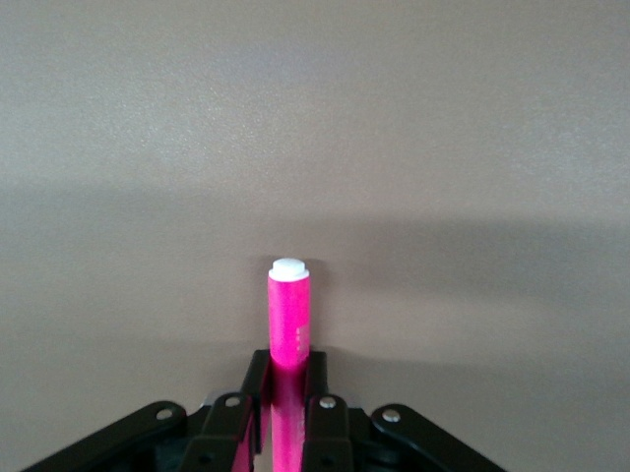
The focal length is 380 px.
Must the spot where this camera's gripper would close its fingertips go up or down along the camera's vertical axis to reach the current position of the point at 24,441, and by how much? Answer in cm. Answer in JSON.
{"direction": "down", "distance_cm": 3.8}

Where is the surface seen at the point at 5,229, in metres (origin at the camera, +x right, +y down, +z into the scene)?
(-0.137, -0.003, 0.166)

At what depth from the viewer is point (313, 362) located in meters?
0.15

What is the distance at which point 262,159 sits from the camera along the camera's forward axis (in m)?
0.15

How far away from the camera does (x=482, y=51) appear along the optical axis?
0.14 metres

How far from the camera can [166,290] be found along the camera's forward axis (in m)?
0.17

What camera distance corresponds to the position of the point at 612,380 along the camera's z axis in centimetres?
15.7

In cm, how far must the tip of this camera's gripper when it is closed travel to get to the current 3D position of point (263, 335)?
2.1

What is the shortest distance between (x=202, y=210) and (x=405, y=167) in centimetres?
8.4

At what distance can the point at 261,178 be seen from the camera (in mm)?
155

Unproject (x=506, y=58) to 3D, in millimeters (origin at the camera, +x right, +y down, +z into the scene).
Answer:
(71, -67, 142)

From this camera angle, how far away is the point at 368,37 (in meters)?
0.14

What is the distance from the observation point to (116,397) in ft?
0.57

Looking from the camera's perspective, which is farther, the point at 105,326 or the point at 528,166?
the point at 105,326

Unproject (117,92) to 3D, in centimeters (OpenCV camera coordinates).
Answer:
(-8.1, -5.9, 15.4)

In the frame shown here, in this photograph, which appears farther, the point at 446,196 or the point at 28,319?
the point at 28,319

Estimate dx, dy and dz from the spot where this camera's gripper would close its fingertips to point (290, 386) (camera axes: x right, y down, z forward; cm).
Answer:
(0.0, -0.2, -1.6)

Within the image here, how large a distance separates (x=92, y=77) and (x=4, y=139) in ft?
0.16

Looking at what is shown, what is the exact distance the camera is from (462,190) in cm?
15.0

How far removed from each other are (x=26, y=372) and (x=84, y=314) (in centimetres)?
4.3

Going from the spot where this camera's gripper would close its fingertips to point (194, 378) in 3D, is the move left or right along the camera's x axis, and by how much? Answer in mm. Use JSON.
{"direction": "left", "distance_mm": 44}

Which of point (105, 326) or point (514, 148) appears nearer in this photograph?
point (514, 148)

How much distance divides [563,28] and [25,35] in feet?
0.69

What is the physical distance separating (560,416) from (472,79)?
0.14 meters

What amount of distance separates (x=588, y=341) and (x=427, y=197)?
0.09m
